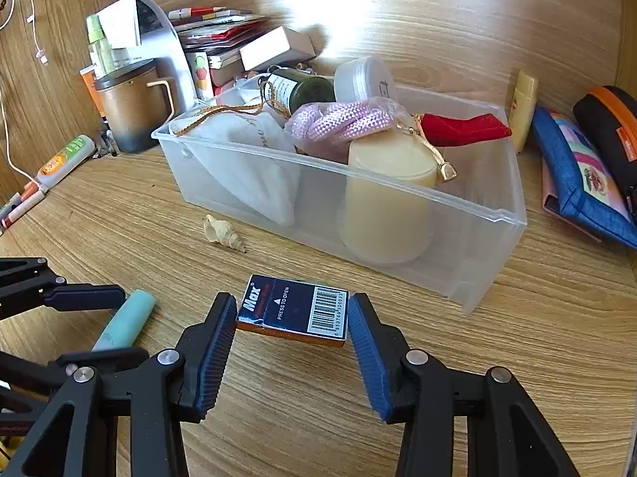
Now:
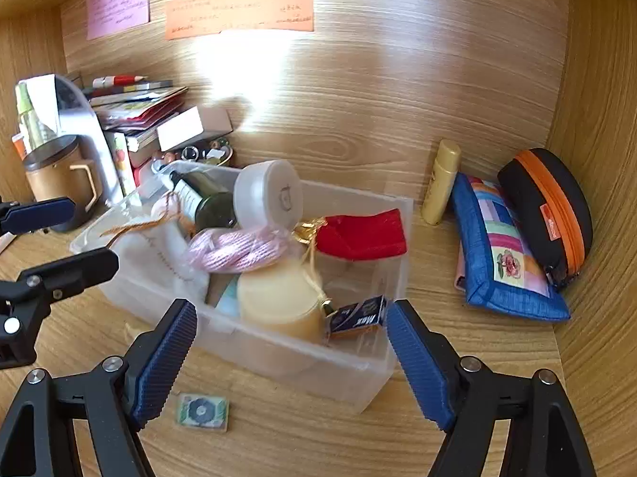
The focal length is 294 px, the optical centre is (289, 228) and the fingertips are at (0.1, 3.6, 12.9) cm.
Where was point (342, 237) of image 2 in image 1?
[447, 122]
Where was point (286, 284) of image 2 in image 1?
[400, 148]
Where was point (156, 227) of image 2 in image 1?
[252, 112]
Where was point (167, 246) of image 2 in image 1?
[264, 127]
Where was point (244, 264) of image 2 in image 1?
[354, 129]
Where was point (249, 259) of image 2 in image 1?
[360, 124]
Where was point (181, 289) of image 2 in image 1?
[275, 175]
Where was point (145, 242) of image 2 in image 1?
[243, 120]
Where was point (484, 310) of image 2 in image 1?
[572, 230]
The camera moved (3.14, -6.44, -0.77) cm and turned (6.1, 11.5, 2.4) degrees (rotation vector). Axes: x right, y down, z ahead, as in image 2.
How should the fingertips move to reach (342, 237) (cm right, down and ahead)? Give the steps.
Same point in image 1: (447, 122)
Lens distortion: too large to triangulate
Depth by eye ~ 21.3 cm
Right of the camera = (x - centre x) * depth / focal length = (342 - 289) * 21.3 / 294 = 3.8 cm
Down from the camera = (y - centre y) * depth / focal length = (237 - 228) * 21.3 / 294 = 0.7 cm
Offset = (right, down, depth) - fingertips = (3.8, 0.7, 21.3) - (0.1, 3.6, 12.9) = (3.7, -2.9, 8.4) cm
Between the fingers? no
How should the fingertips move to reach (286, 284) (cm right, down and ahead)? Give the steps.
Same point in image 1: (400, 148)
Lens distortion: small
Corrected for the turn = (400, 148) rotated by (-6.1, -11.5, -2.4) degrees = (332, 181)
Parallax in y = 181 - 284 = -103 px
Pixels from centre = 181 - 228 = -47 px
Depth = (focal length * move down - pixels from centre * move ahead) / parallax = (294 * (-6.44) - (-47) * (-0.77)) / (-103) = (-1893.36 - 36.19) / (-103) = -1929.55 / (-103) = 18.7 cm
Right of the camera = (x - centre x) * depth / focal length = (286 - 289) * 18.7 / 294 = -0.2 cm
Down from the camera = (y - centre y) * depth / focal length = (284 - 228) * 18.7 / 294 = 3.6 cm
Offset = (right, down, depth) - fingertips = (-0.2, 3.6, 18.7) - (0.1, 3.6, 12.9) = (-0.3, 0.0, 5.8) cm
Between the fingers? no
